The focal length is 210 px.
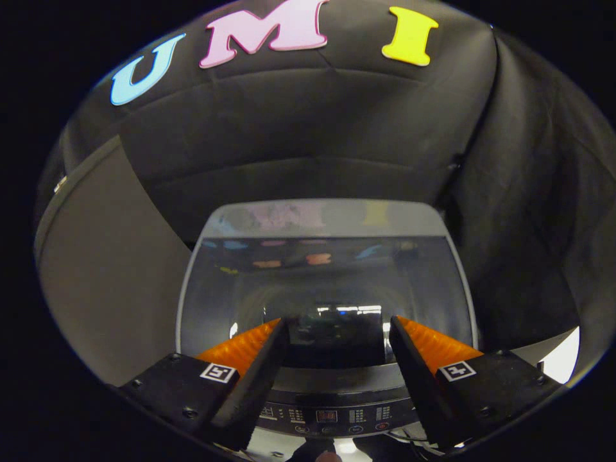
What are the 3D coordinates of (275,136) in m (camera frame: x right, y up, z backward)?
(-0.088, 0.263, -0.453)

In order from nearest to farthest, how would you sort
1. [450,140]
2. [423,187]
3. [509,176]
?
[509,176], [450,140], [423,187]

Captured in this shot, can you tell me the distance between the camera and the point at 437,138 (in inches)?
16.41

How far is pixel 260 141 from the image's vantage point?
1.516 feet

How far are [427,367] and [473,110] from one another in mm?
630

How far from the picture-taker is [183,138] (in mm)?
419

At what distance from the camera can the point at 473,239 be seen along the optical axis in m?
0.494

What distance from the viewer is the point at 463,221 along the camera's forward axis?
528mm

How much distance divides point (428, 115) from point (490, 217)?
1.230 feet

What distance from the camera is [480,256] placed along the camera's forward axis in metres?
0.462

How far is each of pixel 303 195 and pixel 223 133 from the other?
0.316 meters

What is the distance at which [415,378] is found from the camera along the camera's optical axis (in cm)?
6.5

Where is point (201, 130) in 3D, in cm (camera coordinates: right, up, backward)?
(-28.7, 28.9, -41.2)

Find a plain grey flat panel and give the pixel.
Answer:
(108, 289)

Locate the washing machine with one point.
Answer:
[327,308]

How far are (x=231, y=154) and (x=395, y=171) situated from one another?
0.457 metres

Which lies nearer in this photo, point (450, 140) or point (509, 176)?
point (509, 176)

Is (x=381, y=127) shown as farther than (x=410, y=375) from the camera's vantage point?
Yes

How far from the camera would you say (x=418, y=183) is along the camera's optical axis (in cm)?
55.9

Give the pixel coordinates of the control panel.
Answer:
[327,416]
